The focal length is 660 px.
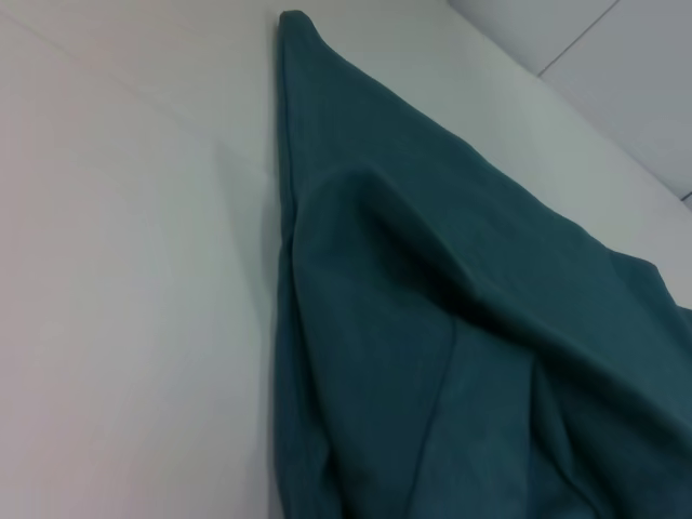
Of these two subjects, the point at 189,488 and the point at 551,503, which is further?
the point at 551,503

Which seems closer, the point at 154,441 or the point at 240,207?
the point at 154,441

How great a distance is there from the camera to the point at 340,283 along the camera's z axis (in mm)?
283

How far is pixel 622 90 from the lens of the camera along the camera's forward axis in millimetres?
910

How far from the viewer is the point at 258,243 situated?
0.281m

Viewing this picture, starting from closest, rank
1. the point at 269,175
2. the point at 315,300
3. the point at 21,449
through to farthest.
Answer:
the point at 21,449, the point at 315,300, the point at 269,175

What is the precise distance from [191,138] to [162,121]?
0.014 metres

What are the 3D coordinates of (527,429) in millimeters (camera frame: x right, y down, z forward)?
(90, 80, 318)

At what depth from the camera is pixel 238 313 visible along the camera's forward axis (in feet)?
0.807

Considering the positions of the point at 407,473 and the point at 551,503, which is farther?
the point at 551,503

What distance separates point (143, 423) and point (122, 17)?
8.32 inches

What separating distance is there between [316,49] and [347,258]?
193 mm

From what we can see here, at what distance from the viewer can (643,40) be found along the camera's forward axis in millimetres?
862

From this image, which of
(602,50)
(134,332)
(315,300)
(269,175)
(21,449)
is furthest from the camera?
(602,50)

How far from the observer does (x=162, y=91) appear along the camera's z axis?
0.992 feet

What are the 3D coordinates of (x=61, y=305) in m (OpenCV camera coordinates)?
(-0.083, 0.012, 0.198)

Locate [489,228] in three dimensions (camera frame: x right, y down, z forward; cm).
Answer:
(10.4, -2.4, 45.4)

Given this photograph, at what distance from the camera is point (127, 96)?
282 millimetres

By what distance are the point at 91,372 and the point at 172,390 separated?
26 millimetres

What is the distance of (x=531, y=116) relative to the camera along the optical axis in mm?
735

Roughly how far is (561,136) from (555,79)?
0.160 m

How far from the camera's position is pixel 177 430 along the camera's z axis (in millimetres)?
198
